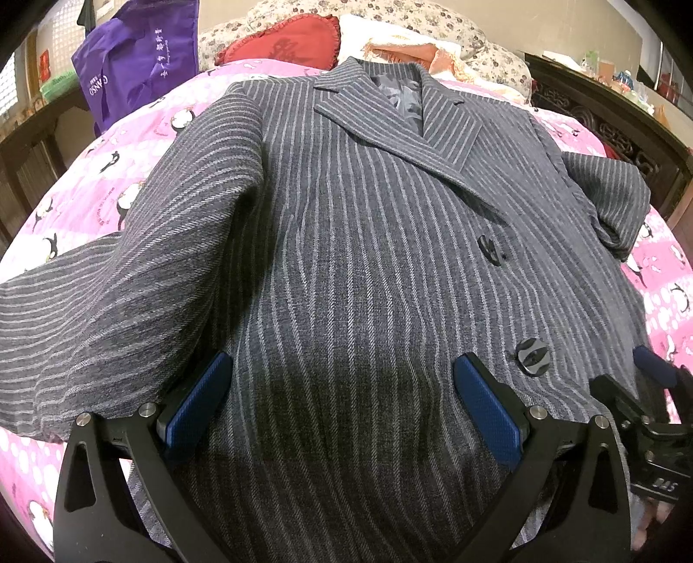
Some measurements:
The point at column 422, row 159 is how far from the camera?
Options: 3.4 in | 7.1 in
7.1 in
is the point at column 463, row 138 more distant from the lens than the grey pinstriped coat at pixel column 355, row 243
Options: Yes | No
Yes
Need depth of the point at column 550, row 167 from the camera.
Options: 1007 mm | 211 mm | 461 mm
211 mm
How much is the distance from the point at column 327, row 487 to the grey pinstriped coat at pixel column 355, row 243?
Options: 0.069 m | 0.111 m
0.111 m
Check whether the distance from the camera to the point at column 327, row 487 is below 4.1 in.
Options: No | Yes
Yes
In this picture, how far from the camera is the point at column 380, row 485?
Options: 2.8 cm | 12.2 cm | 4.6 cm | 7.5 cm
7.5 cm
